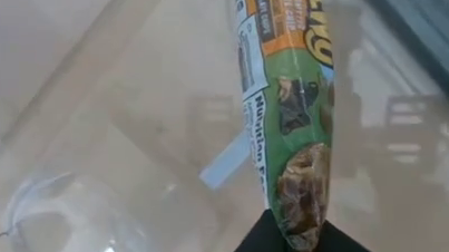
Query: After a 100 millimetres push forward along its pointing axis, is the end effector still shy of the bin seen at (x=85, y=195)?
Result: no
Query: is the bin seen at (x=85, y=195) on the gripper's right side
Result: no
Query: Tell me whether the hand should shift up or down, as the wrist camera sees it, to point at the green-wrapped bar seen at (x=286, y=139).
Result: up
